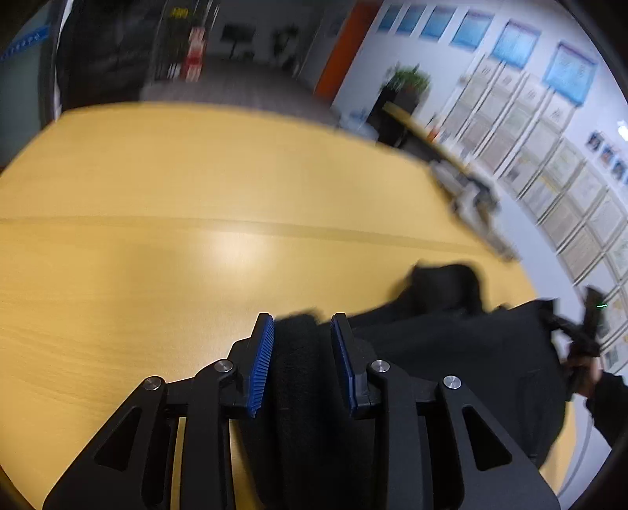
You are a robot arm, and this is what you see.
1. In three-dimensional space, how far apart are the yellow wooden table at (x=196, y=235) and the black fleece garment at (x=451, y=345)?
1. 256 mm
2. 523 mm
1. 256 mm
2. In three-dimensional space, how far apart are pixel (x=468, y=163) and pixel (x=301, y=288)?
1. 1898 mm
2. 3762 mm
1. 1898 mm
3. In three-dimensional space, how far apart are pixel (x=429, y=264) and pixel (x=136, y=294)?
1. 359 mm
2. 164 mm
1. 359 mm
